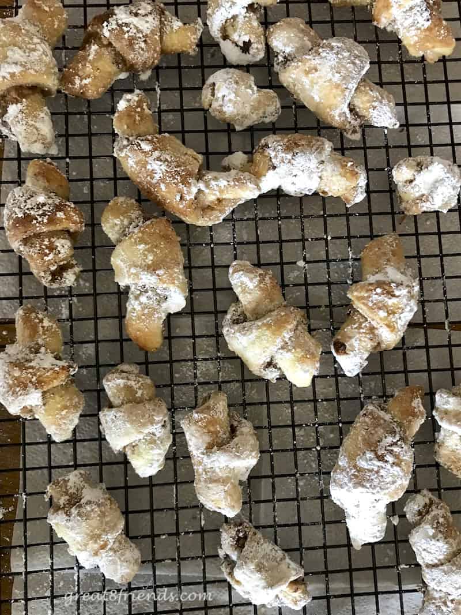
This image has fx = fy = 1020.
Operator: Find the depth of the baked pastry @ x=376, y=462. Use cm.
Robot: about 47.3 cm
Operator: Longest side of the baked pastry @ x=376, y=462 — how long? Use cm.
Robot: about 7.8 cm
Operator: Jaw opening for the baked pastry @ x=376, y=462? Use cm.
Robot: about 3.6 cm
